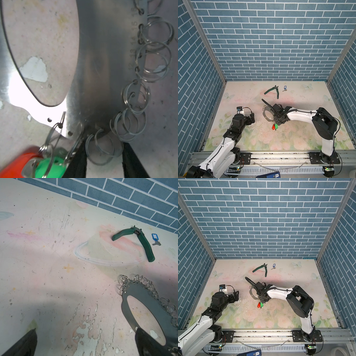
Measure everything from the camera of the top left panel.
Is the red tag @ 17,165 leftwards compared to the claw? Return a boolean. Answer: true
